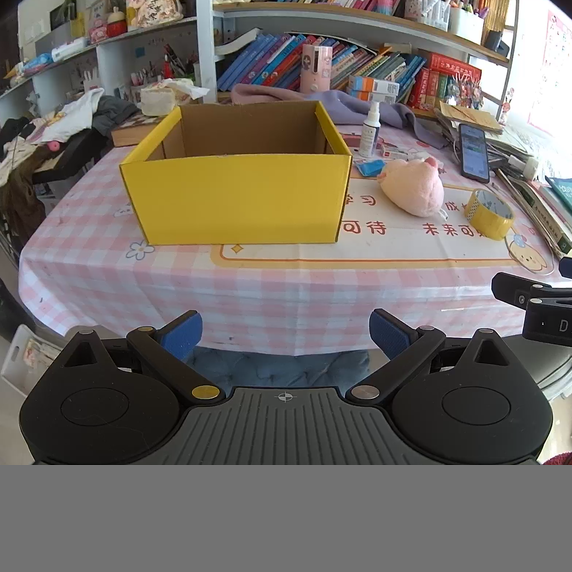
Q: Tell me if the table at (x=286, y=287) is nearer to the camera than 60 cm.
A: yes
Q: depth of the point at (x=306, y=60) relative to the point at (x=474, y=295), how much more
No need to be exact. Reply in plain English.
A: The offset in depth of the point at (x=306, y=60) relative to the point at (x=474, y=295) is 34 cm.
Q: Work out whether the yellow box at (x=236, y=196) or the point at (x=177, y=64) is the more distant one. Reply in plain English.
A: Of the yellow box at (x=236, y=196) and the point at (x=177, y=64), the one with the larger depth is the point at (x=177, y=64).
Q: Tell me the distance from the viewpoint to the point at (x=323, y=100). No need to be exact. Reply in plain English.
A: The distance between the lens and the point at (x=323, y=100) is 62 cm.
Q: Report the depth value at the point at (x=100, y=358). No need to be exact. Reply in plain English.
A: The point at (x=100, y=358) appears at a camera distance of 6 cm.
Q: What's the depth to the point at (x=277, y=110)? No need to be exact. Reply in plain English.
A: Relative to the camera, the point at (x=277, y=110) sits at a depth of 41 cm.
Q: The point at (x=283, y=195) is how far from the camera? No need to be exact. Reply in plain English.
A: The point at (x=283, y=195) has a depth from the camera of 28 cm.
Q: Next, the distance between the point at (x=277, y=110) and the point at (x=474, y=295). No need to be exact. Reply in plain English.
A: From the point at (x=277, y=110) to the point at (x=474, y=295) it is 40 cm.
